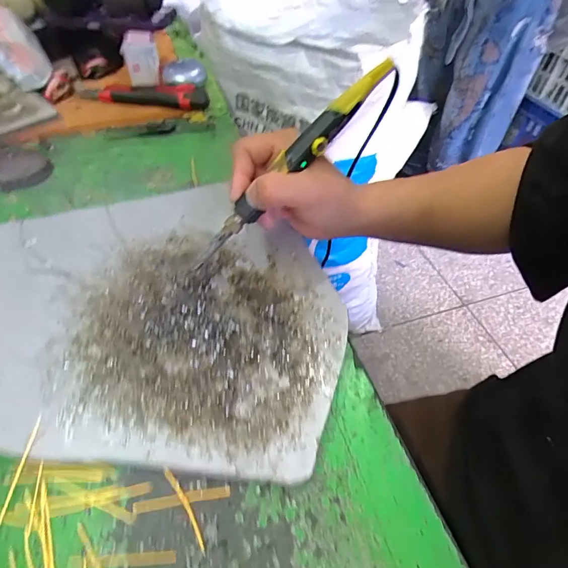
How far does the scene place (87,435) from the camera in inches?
9.00

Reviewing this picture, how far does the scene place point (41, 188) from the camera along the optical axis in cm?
39.8

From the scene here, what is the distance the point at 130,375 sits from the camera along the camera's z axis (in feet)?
0.835

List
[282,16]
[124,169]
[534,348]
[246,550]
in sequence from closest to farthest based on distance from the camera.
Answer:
[246,550] < [124,169] < [282,16] < [534,348]

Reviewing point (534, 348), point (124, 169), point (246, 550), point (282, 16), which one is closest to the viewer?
point (246, 550)

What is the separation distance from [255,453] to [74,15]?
0.635m

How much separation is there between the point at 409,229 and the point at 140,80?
16.59 inches

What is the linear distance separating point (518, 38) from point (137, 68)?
100.7 centimetres

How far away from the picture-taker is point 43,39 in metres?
0.593

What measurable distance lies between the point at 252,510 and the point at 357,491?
0.061 meters

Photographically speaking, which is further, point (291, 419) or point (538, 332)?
point (538, 332)

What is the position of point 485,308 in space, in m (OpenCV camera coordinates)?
(0.630, 0.076, 1.220)

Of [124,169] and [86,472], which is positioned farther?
[124,169]

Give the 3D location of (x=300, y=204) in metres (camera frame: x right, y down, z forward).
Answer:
(0.011, -0.055, 0.267)

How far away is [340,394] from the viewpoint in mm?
263

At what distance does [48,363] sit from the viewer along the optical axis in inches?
10.21

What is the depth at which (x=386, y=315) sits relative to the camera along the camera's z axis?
3.856 feet

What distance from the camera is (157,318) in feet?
0.933

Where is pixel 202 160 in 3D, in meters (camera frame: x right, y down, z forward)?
(-0.092, -0.140, 0.442)

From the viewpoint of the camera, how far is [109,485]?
0.730 ft

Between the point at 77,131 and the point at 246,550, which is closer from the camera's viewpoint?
the point at 246,550

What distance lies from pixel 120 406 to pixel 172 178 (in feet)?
0.853

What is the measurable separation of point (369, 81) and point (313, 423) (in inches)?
8.86
